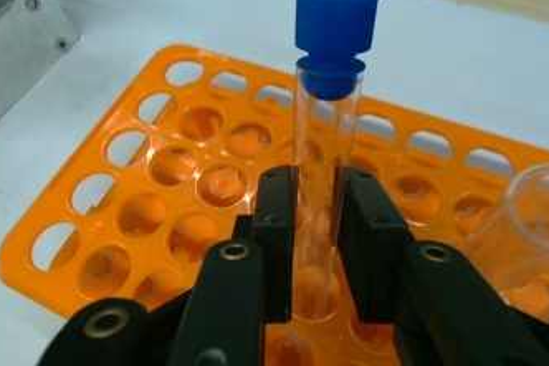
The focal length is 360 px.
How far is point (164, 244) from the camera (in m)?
0.125
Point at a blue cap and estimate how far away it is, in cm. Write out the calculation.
Location: (334, 24)
Endpoints: (296, 43), (371, 43)
Span in pixels = 371 - 296 = 75 px
Actual span ≈ 1.3 cm
Depth = focal length × actual span / span in pixels = 360 × 1.3 / 75 = 6.2 cm
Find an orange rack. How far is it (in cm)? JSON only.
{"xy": [143, 201], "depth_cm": 13.6}
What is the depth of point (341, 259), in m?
0.090
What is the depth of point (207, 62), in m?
0.167
